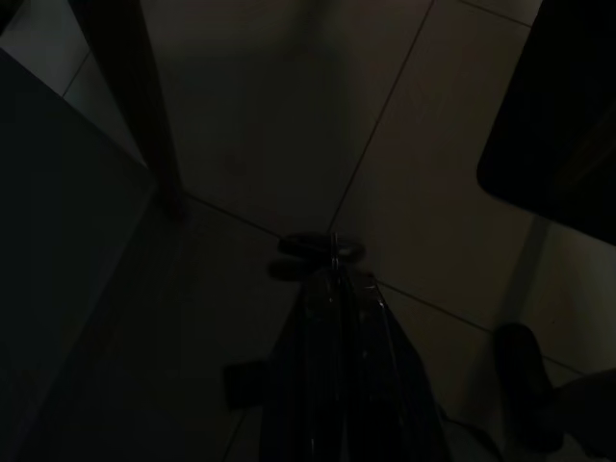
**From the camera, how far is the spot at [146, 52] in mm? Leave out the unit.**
316

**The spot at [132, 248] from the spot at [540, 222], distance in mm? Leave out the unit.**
705

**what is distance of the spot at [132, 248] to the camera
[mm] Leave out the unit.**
653

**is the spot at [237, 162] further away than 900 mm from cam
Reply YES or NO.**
NO

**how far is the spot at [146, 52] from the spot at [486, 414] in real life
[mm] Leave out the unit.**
674

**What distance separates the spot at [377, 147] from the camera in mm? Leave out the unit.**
691

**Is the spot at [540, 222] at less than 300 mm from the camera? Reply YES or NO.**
NO

